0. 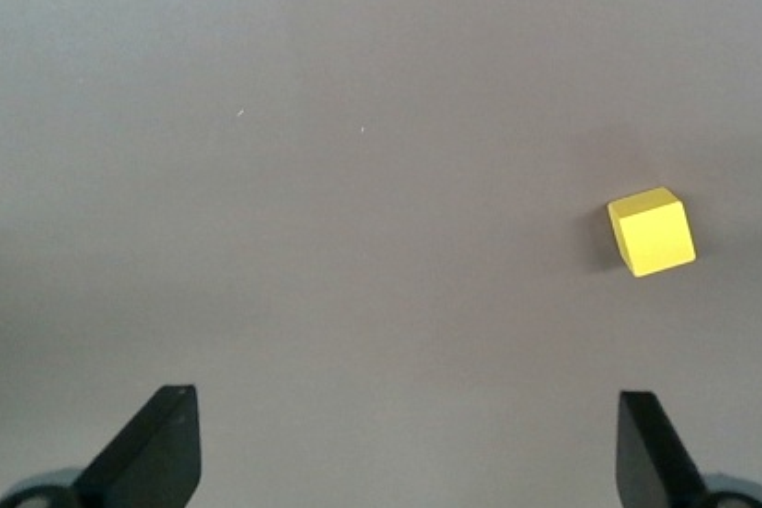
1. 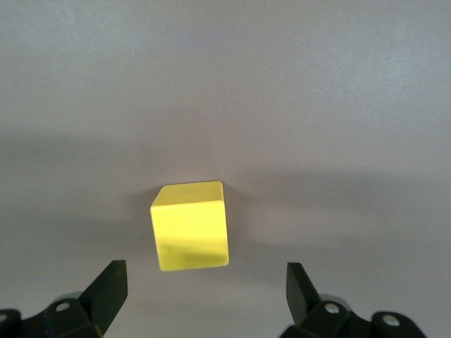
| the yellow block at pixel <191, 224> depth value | 188 millimetres |
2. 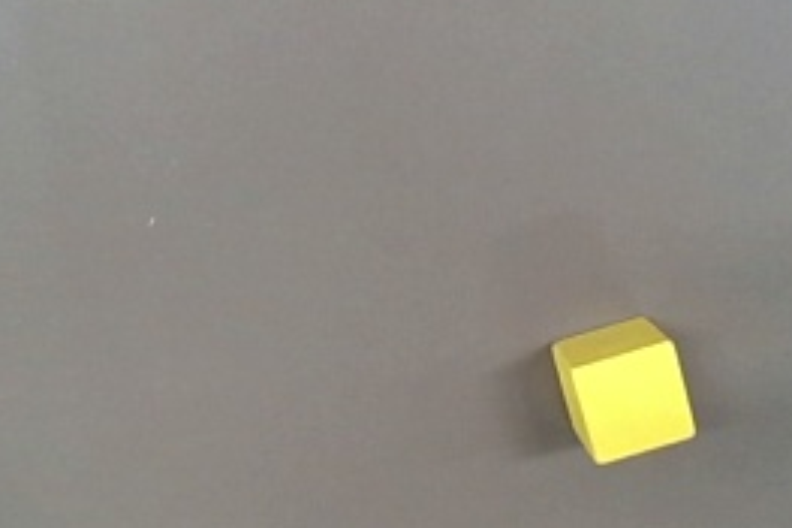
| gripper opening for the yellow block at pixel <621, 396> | 57 millimetres |
